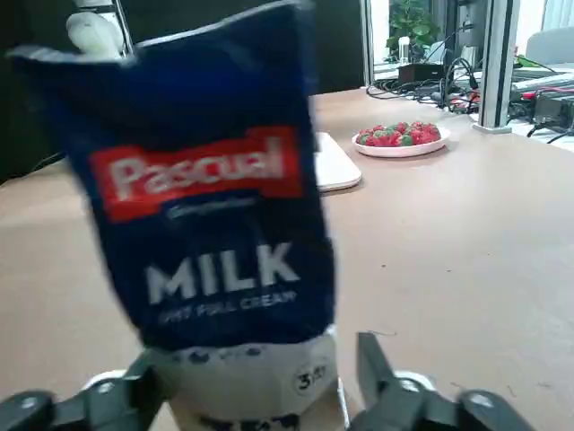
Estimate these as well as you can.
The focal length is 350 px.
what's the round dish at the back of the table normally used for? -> serving or holding food
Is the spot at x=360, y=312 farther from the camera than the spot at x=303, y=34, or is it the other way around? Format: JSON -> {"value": "spot at x=360, y=312"}
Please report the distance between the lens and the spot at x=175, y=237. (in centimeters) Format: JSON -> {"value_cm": 8.9}
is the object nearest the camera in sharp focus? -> No, it's a bit blurry, though the large lettering is still readable.
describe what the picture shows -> A blue and white Pascual milk pouch is right in front of a gripper over a light brown table, with a plate of strawberries behind it and cables and equipment in the background.
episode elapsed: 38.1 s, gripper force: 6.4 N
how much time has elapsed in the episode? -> The episode has been running for 38.1 s.
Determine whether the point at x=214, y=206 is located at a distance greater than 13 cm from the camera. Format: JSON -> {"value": false}
